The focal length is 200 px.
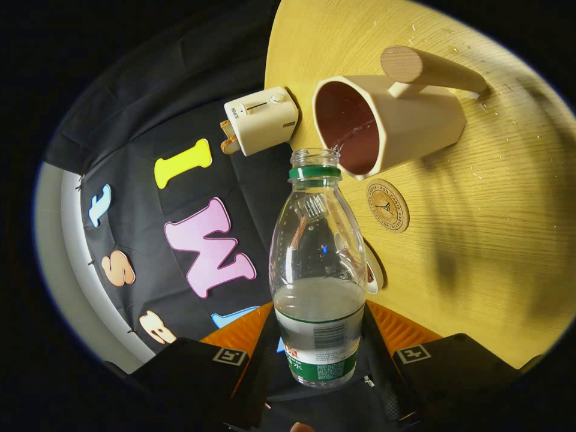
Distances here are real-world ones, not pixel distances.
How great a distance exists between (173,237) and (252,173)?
1.410 ft

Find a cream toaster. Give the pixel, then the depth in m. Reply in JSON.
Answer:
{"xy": [261, 120], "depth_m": 0.414}

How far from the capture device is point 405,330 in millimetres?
78

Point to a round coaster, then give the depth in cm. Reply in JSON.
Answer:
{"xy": [387, 206], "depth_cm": 31.7}

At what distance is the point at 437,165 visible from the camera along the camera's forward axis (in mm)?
200

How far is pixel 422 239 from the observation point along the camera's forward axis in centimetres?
27.1

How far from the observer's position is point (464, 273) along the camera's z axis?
196mm

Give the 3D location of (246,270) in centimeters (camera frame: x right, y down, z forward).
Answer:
(-15.3, 21.9, 67.1)

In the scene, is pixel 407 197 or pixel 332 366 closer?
pixel 332 366

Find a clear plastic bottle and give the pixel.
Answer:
(318,270)

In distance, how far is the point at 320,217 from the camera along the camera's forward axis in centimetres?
10.3

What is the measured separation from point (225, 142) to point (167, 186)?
0.422 metres

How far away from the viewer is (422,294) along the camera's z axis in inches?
12.11

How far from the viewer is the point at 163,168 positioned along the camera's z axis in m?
0.750

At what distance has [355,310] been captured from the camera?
0.098m

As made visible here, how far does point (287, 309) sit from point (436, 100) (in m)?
0.229

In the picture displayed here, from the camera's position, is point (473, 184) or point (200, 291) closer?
point (473, 184)

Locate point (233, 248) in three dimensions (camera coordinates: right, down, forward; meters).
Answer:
(-0.199, 0.131, 0.683)

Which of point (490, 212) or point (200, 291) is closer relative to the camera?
point (490, 212)

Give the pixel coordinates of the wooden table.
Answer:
(503,210)

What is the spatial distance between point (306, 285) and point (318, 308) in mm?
16

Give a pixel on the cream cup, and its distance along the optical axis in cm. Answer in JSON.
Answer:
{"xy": [389, 123], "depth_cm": 11.1}
